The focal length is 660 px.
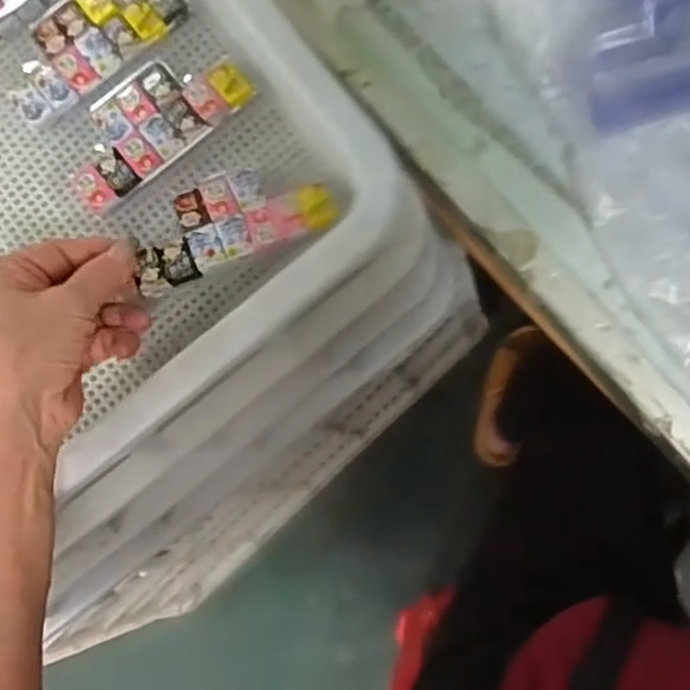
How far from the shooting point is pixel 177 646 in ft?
3.838

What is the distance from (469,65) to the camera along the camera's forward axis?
18.16 inches

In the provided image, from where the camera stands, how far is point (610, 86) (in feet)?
1.289

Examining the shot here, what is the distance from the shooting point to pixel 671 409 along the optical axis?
0.375 meters

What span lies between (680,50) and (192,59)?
11.60 inches

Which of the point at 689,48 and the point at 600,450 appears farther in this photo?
the point at 600,450

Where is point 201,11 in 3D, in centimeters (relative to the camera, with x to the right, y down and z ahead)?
(-7.6, -20.0, 45.8)

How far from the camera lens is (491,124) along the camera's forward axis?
445 mm

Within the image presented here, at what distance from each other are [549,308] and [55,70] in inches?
13.06

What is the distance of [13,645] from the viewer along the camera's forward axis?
319mm

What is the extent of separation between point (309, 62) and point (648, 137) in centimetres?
20.8

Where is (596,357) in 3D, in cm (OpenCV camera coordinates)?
(16.1, 0.8, 39.5)

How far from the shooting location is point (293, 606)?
1.137 meters

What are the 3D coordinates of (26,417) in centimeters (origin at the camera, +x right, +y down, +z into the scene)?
(-13.7, 3.6, 34.3)

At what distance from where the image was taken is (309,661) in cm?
111.0

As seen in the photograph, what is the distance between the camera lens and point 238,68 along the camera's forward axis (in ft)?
1.449

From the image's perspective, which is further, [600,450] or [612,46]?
[600,450]

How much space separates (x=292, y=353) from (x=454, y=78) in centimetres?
21.4

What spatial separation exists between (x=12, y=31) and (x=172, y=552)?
606 mm

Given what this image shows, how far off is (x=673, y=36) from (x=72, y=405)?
15.40 inches
